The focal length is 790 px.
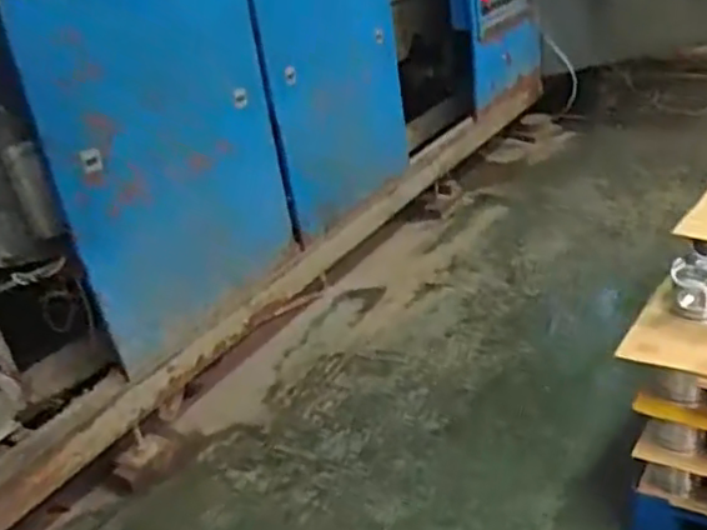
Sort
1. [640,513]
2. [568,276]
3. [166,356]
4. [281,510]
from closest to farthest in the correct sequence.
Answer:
1. [640,513]
2. [281,510]
3. [166,356]
4. [568,276]

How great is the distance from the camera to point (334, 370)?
7.607ft

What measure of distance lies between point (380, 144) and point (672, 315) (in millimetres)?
1390

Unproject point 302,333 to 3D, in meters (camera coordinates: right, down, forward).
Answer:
(-0.152, 0.213, 2.476)

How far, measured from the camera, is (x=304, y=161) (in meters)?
2.376

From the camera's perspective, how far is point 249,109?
2.116m

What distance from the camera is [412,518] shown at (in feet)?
5.897

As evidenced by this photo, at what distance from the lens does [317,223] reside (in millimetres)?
2497

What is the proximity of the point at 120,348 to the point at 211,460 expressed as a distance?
36.6 cm

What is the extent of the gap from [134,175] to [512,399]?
3.456ft

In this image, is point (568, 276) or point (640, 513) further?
point (568, 276)

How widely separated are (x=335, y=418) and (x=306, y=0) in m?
1.129

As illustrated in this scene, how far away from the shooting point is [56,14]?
5.355 ft

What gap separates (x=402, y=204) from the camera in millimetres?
2869

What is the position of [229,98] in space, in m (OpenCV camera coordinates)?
(-0.300, -0.411, 2.055)

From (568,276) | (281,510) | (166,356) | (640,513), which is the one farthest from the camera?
(568,276)

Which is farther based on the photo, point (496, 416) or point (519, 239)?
point (519, 239)

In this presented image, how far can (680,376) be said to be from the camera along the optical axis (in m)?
1.406

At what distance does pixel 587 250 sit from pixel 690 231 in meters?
1.161

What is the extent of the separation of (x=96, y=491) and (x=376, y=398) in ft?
2.376

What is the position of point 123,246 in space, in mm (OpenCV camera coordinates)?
(-509, -36, 1866)

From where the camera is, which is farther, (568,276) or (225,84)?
(568,276)

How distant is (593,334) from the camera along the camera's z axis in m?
2.370
